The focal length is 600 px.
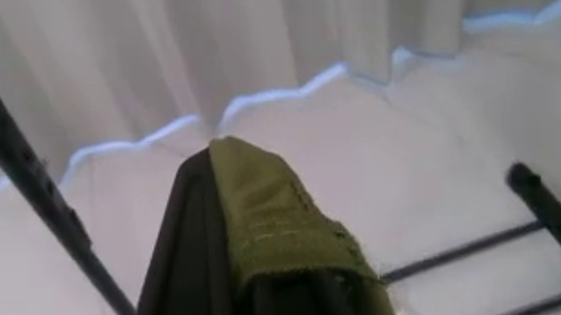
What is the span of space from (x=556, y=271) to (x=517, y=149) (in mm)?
288

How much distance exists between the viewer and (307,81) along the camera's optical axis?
1492 millimetres

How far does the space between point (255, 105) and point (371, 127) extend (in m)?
0.289

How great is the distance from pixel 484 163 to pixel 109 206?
0.812 m

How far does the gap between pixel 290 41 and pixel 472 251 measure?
1.948 ft

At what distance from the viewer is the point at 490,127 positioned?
1.345 metres

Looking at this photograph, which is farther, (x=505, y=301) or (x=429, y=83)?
(x=429, y=83)

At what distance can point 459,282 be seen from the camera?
1112 mm

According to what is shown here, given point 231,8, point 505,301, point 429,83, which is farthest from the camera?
point 429,83

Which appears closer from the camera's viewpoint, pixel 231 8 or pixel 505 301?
pixel 505 301

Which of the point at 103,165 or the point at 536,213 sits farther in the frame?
the point at 103,165

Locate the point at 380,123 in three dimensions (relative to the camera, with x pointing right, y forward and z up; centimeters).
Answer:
(21.7, 140.0, 7.5)

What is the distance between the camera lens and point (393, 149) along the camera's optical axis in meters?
1.345

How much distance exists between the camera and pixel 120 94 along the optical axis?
135.2cm

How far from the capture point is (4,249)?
4.271 feet

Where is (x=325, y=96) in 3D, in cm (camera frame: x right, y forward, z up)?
(10.2, 148.4, 14.8)

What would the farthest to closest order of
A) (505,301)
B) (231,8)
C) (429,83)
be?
1. (429,83)
2. (231,8)
3. (505,301)

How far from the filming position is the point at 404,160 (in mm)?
1320

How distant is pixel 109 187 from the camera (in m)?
1.392

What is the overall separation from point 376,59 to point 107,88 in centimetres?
62.4

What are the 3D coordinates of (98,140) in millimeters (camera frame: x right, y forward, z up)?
(-460, 1455, 46)

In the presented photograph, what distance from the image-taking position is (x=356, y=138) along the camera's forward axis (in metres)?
1.380

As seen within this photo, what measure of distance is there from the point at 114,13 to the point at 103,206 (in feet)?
1.459
